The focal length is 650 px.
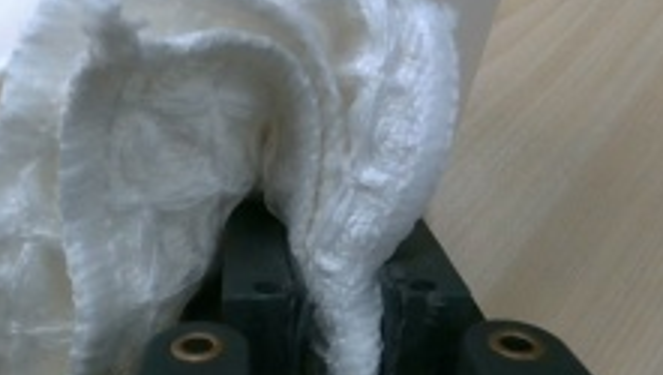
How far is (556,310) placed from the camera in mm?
212

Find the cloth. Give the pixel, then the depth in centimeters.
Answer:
[229,181], 9.1 centimeters

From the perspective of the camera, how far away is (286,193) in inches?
3.57

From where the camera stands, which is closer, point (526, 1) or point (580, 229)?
point (580, 229)

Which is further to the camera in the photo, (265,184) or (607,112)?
(607,112)

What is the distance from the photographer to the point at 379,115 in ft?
0.278

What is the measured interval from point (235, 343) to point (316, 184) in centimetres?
2.6

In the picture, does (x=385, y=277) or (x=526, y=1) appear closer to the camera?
(x=385, y=277)

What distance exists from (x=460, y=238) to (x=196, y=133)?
154mm

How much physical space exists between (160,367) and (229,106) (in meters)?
0.036

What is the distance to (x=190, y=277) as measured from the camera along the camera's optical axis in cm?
9.0

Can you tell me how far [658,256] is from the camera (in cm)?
22.2

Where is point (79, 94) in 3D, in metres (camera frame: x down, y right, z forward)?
(-0.012, -0.031, 0.078)

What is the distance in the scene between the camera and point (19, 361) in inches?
3.62

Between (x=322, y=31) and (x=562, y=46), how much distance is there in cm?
21.1

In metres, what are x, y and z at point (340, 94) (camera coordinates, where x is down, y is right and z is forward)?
(-0.012, 0.001, 0.086)

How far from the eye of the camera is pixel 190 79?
8.4 centimetres

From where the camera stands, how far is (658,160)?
0.243 metres
